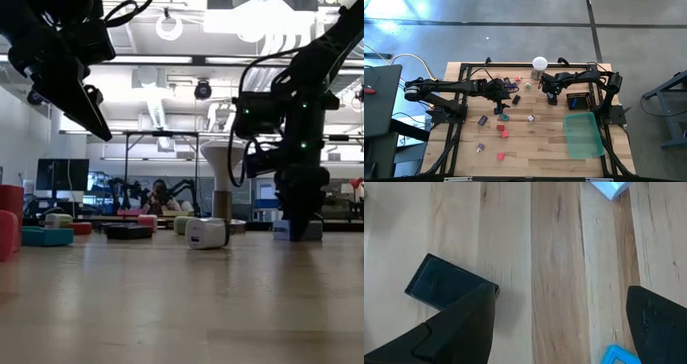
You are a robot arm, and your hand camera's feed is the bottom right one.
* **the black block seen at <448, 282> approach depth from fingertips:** 4.1 in.
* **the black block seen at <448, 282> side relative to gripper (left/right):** Left.
